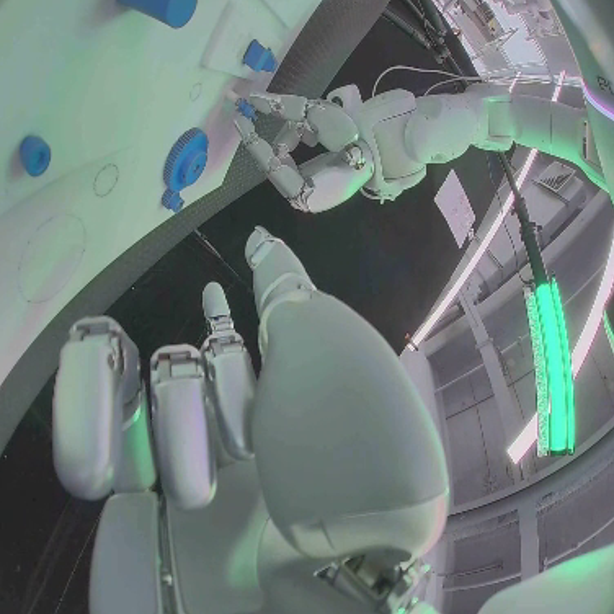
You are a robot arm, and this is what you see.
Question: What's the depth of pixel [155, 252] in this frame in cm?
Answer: The estimated depth of pixel [155, 252] from the camera is 27.9 cm.

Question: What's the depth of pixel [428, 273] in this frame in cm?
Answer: The estimated depth of pixel [428, 273] from the camera is 113.3 cm.

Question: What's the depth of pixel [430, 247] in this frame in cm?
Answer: The estimated depth of pixel [430, 247] from the camera is 110.7 cm.

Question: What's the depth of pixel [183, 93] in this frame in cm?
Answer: The estimated depth of pixel [183, 93] from the camera is 13.9 cm.

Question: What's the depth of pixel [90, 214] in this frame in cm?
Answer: The estimated depth of pixel [90, 214] from the camera is 11.5 cm.

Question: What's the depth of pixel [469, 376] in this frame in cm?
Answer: The estimated depth of pixel [469, 376] from the camera is 275.2 cm.

